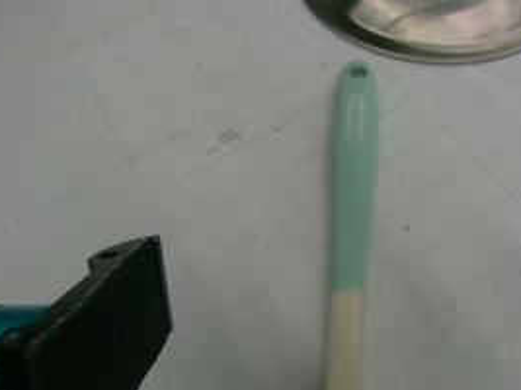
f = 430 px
In normalised coordinates running from -1 at the right edge to +1 at the left edge, is the green handle's horizontal coordinate negative or positive? negative
If a marble started at the green handle and rolled straight toward the left edge of the photo, would it cross the photo's centre line? yes
